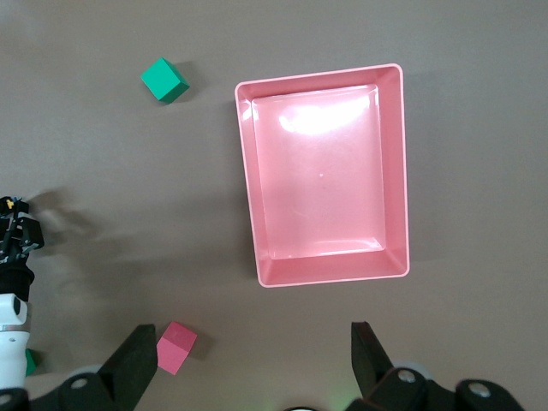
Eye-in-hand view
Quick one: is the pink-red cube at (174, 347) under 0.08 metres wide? Yes
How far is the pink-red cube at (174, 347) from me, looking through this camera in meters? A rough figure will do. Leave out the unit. 0.62
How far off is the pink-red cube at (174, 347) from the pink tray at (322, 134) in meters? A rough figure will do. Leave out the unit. 0.48
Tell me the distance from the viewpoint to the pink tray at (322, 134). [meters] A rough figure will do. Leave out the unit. 0.58
